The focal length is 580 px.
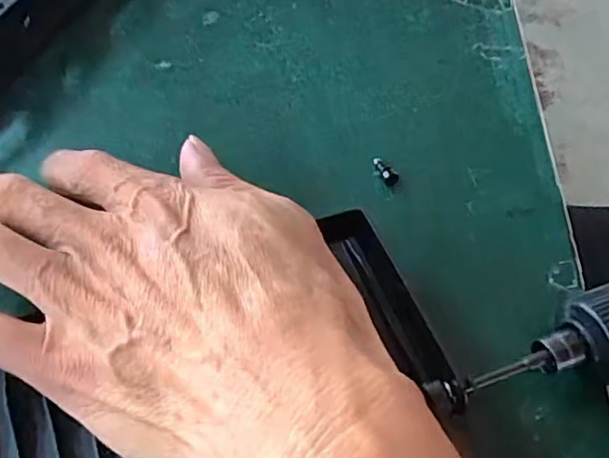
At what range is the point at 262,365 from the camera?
0.458 ft

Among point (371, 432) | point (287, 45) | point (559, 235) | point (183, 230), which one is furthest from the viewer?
point (287, 45)

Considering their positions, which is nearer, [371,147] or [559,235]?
[559,235]

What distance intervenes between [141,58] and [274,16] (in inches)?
2.89

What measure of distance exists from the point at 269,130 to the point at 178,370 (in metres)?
0.15

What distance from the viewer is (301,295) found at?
0.15m

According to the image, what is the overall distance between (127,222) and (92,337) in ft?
0.12

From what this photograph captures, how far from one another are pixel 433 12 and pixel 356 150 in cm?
10.4

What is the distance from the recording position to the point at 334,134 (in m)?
0.27

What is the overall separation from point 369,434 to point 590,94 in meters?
1.51

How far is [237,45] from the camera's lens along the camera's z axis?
0.984ft

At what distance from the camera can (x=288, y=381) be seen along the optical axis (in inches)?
5.33

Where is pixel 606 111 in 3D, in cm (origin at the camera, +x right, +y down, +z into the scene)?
(73.4, -28.4, 143.5)

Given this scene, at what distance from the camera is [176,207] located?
0.592 ft

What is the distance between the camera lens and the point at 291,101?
280 mm

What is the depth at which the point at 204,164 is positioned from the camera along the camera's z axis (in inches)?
8.44

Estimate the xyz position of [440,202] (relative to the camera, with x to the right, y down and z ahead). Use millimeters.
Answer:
(58, -11, 248)

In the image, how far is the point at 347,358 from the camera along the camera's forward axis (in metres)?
0.14

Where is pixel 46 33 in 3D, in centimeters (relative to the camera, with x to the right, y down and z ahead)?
(-12.7, -9.6, 28.6)

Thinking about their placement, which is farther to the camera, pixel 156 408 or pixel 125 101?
pixel 125 101

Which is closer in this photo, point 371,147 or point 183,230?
point 183,230

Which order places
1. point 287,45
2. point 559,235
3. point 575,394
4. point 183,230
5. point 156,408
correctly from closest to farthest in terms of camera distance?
point 156,408 → point 183,230 → point 575,394 → point 559,235 → point 287,45
